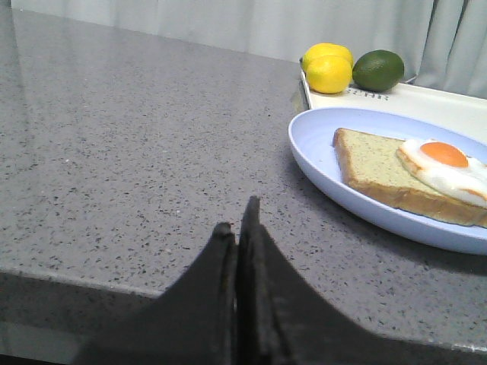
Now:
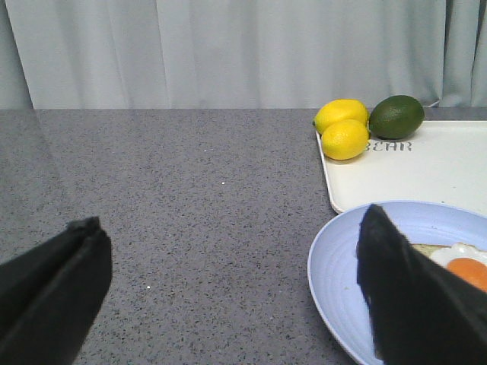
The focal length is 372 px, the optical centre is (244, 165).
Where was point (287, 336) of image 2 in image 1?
[259, 181]
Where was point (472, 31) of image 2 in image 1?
[457, 12]
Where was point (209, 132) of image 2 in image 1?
[195, 56]
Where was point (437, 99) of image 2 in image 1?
[415, 75]
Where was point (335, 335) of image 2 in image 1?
[312, 164]
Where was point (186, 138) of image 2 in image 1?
[170, 54]
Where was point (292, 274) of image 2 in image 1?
[268, 148]
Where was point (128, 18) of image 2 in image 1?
out of view
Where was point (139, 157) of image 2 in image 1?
[120, 56]
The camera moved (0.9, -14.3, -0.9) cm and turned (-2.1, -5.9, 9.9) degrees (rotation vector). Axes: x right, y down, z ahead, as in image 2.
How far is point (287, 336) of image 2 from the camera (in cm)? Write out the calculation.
Match in image 1: (259, 181)
Lens distortion: small
Corrected for the turn = (259, 181) rotated by (2.1, 5.9, -9.9) degrees = (299, 161)
Shift in y = 161 - 336 = -175 px
Pixels from centre = 161 - 165 = -4 px
Depth = (focal length * move down - pixels from centre * move ahead) / shift = (372 * (-14.3) - (-4) * (-0.9)) / (-175) = (-5319.6 - 3.6) / (-175) = -5323.2 / (-175) = 30.4 cm
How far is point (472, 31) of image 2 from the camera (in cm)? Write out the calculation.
Match in image 1: (457, 12)
Lens distortion: small
Corrected for the turn = (457, 12) rotated by (2.1, 5.9, -9.9) degrees = (481, -56)
Shift in y = -56 - 31 = -87 px
Pixels from centre = -56 - 165 = -221 px
Depth = (focal length * move down - pixels from centre * move ahead) / shift = (372 * (-14.3) - (-221) * (-0.9)) / (-87) = (-5319.6 - 198.9) / (-87) = -5518.5 / (-87) = 63.4 cm
